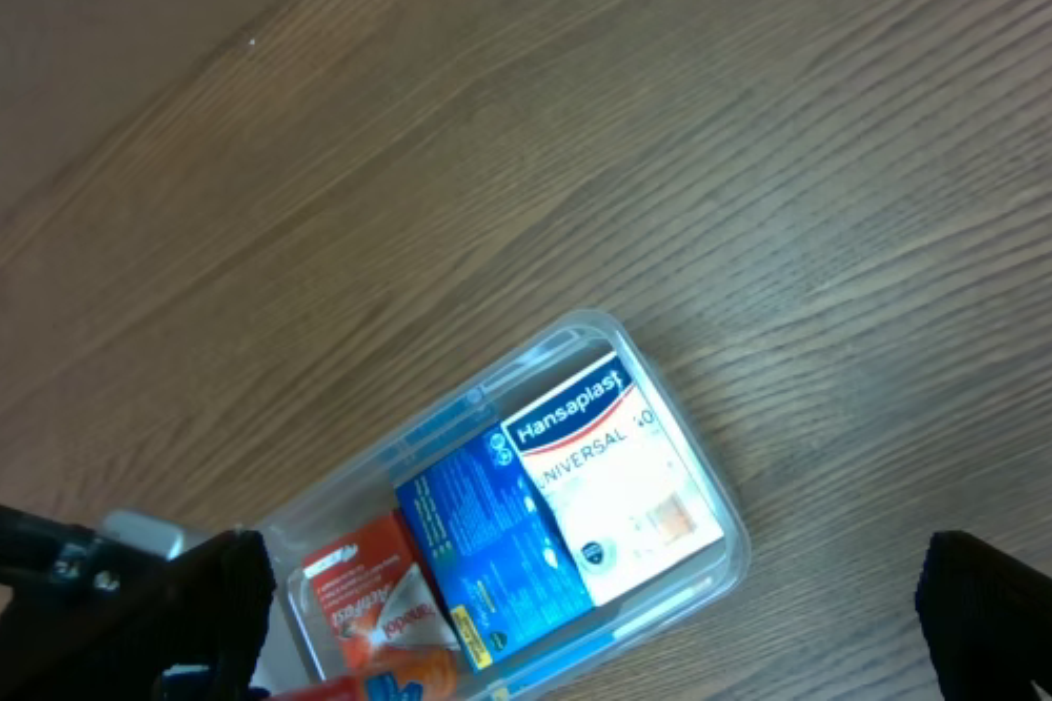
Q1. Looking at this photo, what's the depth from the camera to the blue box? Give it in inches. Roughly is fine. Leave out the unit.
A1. 15

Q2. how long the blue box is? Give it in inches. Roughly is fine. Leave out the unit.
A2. 4

